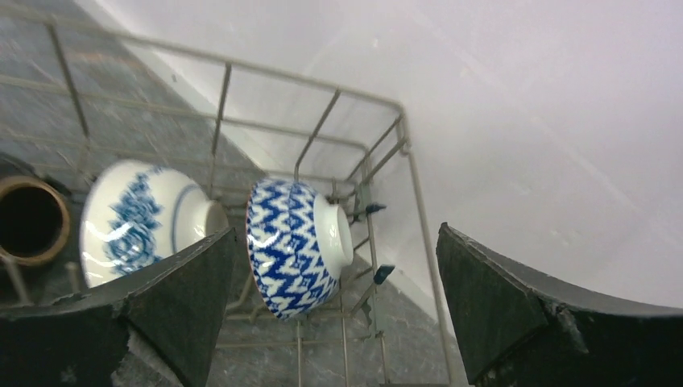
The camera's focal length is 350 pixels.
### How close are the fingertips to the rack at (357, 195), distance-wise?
20.9cm

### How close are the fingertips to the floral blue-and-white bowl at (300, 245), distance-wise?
9.5cm

